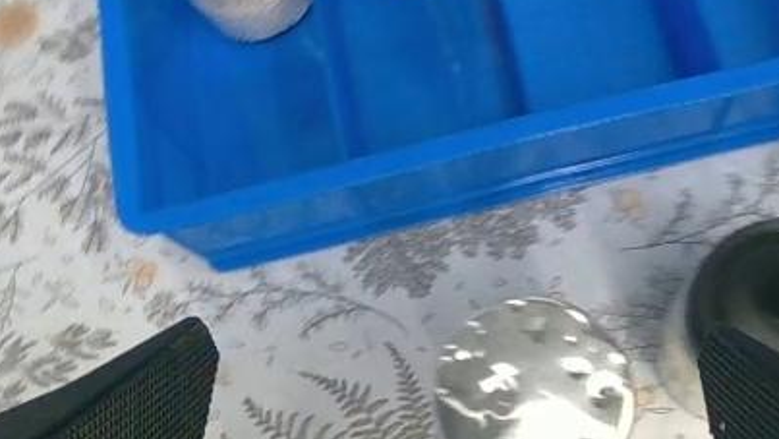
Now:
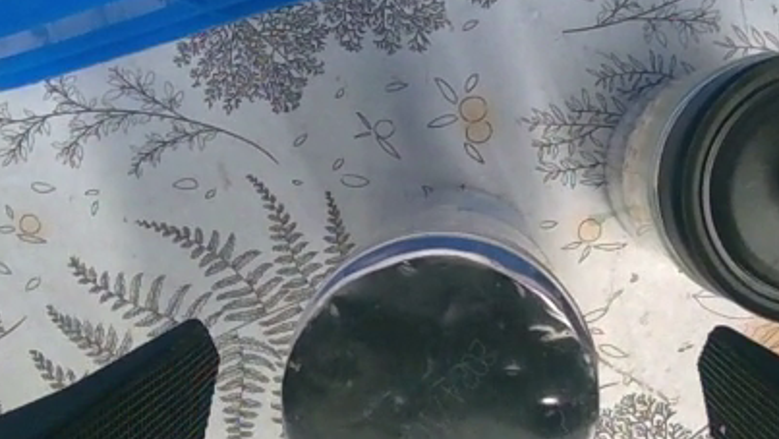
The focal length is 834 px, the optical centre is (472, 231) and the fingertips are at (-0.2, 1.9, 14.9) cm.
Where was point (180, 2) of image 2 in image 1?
[355, 213]
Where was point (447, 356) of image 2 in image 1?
[534, 357]
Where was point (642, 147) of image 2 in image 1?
[678, 316]
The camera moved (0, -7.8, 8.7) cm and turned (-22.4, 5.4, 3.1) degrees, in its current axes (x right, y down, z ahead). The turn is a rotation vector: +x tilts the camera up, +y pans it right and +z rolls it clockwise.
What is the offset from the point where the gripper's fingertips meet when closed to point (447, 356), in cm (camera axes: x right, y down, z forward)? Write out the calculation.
Same point in image 1: (534, 357)
Lens distortion: small
Without the rotation = (534, 357) rotated by (22.4, -5.4, -3.1) degrees = (453, 25)
Parallax in y = 25 - 356 = -331 px
Pixels from centre = 25 - 231 = -206 px
Depth = (focal length · move down - pixels from centre · move ahead) / parallax = (834 · (-7.8) - (-206) · 8.7) / (-331) = (-6505.2 - (-1792.2)) / (-331) = -4713 / (-331) = 14.2 cm
Right of the camera = (x - centre x) · depth / focal length = (447 - 472) · 14.2 / 834 = -0.4 cm
Down from the camera = (y - centre y) · depth / focal length = (356 - 231) · 14.2 / 834 = 2.1 cm
Offset = (right, down, depth) - fingertips = (-0.4, 2.1, 14.2) - (-0.2, 1.9, 14.9) = (-0.2, 0.2, -0.7) cm
Between the fingers? yes
